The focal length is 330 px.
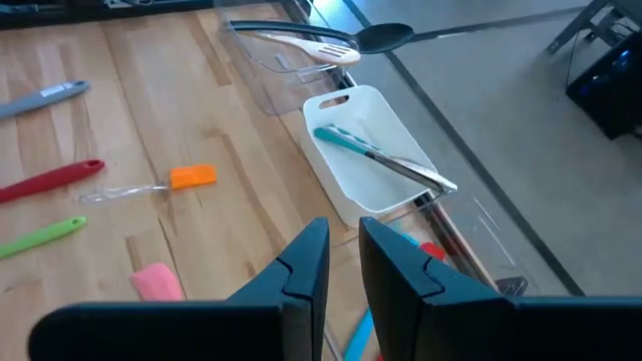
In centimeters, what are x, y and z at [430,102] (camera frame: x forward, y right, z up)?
(196.0, 66.9, 45.2)

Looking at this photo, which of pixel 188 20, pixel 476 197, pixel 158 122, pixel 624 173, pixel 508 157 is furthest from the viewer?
pixel 624 173

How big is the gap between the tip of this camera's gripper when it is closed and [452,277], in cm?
4.5

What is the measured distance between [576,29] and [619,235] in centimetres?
158.1

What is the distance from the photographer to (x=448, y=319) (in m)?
0.053

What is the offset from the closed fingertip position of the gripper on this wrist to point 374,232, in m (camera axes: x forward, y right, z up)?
(-0.016, 0.005, 0.003)

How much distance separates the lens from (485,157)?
1.840 m

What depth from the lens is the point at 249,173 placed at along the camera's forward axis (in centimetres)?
48.9

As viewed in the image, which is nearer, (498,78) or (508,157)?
(508,157)

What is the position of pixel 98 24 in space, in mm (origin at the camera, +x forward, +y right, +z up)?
(566, -385, 268)

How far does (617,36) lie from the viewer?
2.216 meters

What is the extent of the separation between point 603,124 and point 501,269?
7.980ft

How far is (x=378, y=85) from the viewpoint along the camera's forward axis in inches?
76.30

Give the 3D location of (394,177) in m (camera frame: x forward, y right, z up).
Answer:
(0.525, 0.121, 0.000)

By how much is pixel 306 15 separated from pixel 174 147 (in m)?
0.404

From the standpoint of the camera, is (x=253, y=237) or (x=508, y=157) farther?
(x=508, y=157)

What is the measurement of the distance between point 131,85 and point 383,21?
6.962ft

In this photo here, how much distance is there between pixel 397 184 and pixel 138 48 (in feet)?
1.624

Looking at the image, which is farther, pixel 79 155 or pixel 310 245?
pixel 79 155

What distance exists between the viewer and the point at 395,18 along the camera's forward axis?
7.615ft

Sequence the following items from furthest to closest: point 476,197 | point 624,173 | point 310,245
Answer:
point 624,173, point 476,197, point 310,245

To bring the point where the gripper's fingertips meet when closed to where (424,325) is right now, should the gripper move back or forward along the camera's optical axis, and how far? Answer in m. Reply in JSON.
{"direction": "back", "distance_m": 0.048}

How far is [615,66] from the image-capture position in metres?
2.048

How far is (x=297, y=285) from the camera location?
0.209 feet

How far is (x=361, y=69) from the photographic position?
1974 mm

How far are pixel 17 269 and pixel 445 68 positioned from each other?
230.2cm

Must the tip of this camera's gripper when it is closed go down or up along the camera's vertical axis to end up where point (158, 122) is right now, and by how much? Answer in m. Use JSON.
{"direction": "up", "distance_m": 0.103}
